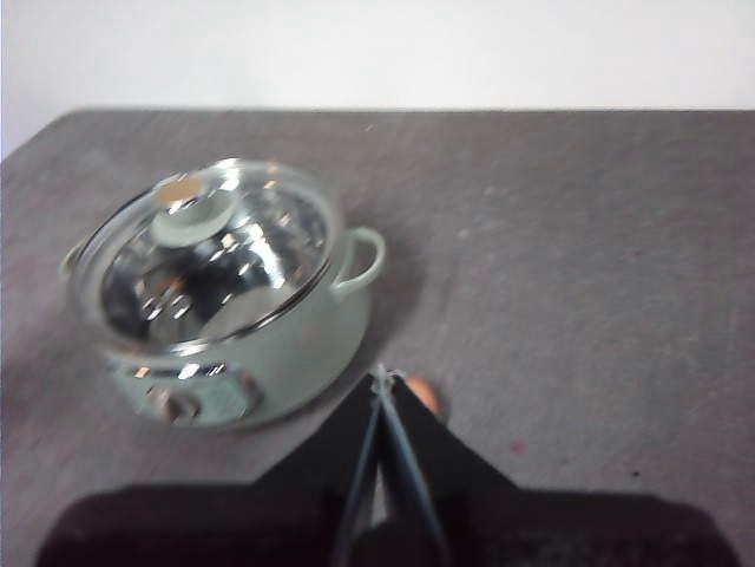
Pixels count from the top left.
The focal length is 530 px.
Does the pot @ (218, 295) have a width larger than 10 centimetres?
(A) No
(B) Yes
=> B
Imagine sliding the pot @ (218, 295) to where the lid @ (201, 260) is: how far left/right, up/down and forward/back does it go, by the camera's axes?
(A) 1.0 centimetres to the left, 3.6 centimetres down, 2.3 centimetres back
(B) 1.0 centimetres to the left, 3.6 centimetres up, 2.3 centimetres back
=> B
